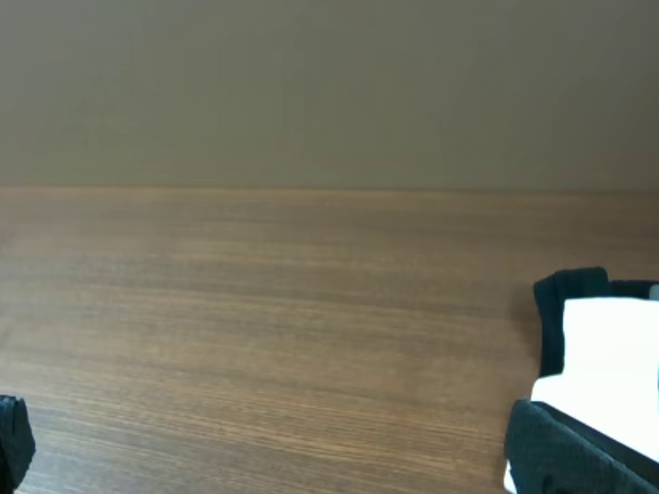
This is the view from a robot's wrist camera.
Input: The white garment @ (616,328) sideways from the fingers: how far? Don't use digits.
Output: Right: twenty-one centimetres.
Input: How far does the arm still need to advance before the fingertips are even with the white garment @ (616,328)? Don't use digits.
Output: Nineteen centimetres.
